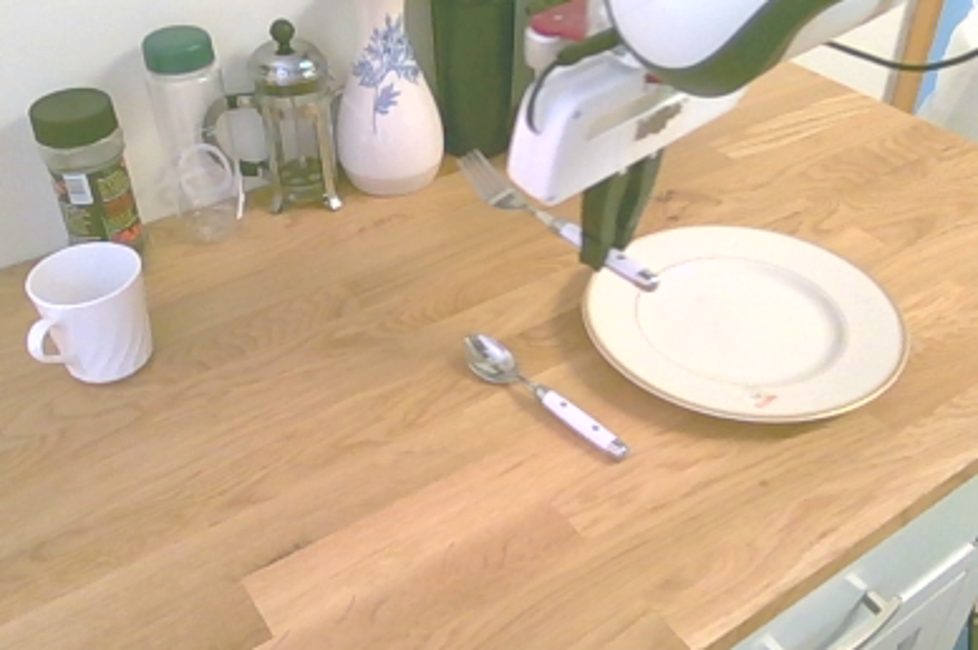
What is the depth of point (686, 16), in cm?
41.5
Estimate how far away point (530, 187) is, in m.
0.587
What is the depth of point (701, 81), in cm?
43.6
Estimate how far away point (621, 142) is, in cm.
60.7
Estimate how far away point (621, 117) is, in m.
0.596
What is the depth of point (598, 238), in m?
0.692
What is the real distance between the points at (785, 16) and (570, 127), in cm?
17.8
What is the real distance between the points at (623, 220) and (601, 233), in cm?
2.0
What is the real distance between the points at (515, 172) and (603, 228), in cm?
11.2
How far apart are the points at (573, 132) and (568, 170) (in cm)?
2.7
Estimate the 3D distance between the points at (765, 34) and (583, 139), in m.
0.182
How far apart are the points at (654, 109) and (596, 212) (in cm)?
9.1
